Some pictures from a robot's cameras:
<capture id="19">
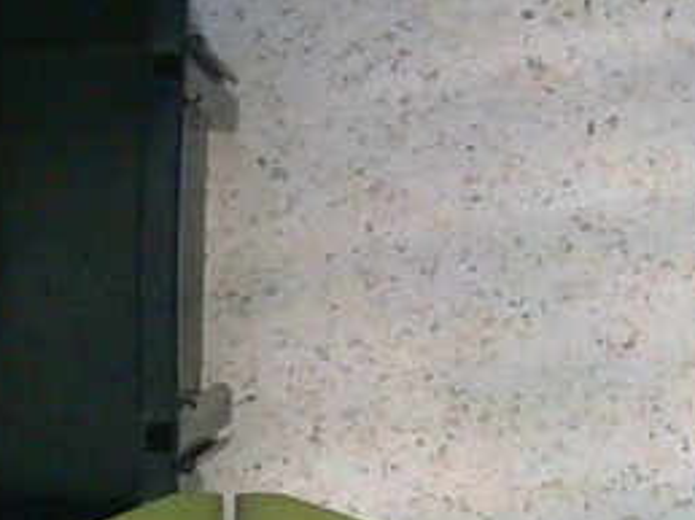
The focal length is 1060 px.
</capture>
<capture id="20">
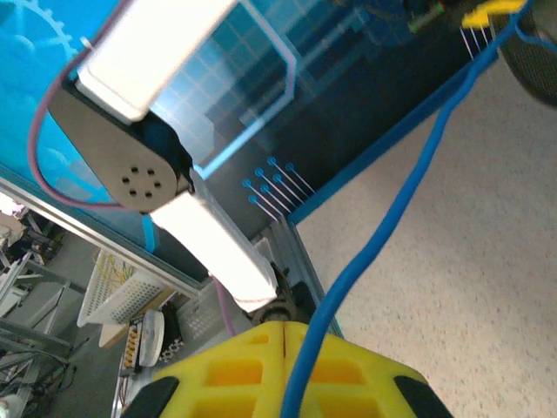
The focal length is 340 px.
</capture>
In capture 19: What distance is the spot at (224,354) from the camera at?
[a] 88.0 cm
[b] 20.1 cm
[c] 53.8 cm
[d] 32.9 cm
[d] 32.9 cm
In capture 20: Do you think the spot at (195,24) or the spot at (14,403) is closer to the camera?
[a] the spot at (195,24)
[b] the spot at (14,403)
[a] the spot at (195,24)
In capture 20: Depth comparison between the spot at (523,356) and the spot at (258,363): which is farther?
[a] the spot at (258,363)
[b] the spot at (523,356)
[b] the spot at (523,356)
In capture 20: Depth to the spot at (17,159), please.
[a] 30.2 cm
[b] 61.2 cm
[b] 61.2 cm
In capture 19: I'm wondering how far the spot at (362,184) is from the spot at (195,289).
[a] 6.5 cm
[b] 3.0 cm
[a] 6.5 cm
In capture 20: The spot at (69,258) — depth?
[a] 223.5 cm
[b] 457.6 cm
[b] 457.6 cm
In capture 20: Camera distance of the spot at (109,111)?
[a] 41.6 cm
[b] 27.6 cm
[b] 27.6 cm
